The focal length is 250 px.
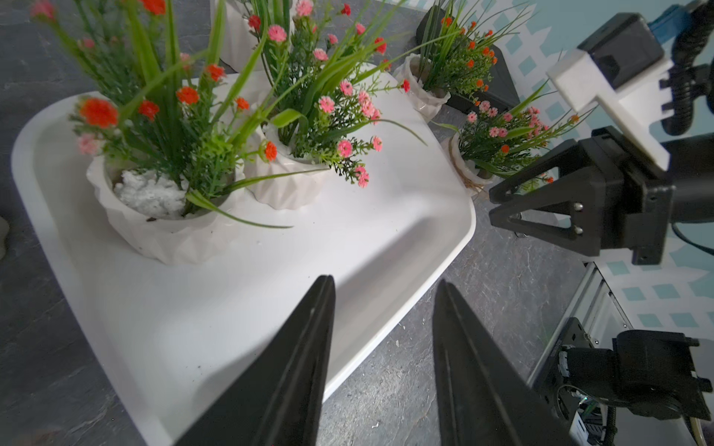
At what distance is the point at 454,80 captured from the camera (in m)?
0.382

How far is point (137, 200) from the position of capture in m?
0.171

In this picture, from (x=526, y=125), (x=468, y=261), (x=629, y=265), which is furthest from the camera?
(x=629, y=265)

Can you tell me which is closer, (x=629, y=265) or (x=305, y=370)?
(x=305, y=370)

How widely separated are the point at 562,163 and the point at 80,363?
0.388 meters

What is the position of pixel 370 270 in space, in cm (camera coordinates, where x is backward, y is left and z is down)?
(-30.3, -1.7, 6.1)

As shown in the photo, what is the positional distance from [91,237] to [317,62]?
8.65 inches

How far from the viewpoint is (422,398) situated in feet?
0.928

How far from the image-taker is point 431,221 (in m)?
0.349

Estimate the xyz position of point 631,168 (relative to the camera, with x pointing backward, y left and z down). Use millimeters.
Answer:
(-181, -200, -33)

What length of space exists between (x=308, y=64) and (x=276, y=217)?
15.1 centimetres

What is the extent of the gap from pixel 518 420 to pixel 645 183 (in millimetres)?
214

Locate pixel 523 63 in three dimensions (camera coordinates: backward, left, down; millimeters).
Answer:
(-602, -404, -349)

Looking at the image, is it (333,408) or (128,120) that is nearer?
(128,120)

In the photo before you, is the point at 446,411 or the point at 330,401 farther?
the point at 330,401

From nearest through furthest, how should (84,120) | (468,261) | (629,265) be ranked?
1. (84,120)
2. (468,261)
3. (629,265)

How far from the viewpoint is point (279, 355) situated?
2.41 inches

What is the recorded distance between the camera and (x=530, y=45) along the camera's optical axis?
0.587 m

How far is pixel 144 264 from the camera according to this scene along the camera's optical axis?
20.8cm

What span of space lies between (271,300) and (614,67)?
0.305 meters

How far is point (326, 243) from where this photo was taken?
0.973 feet

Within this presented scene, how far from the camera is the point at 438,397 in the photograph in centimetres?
8.2

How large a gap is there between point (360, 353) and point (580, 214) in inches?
8.18
